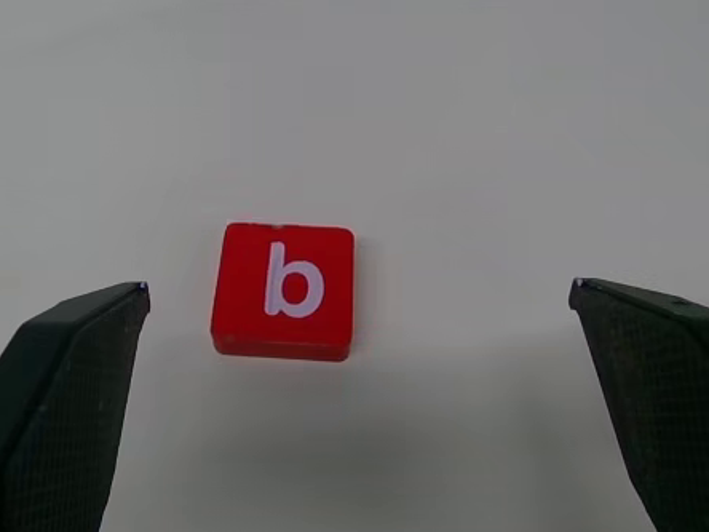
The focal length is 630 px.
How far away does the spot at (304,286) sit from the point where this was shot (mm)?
144 mm
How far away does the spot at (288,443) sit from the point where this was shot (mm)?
129 mm
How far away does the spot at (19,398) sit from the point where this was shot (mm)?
62 mm
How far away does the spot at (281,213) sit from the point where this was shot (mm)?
162 mm
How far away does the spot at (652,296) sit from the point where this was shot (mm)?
93 mm
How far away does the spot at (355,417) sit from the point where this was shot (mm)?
135 mm
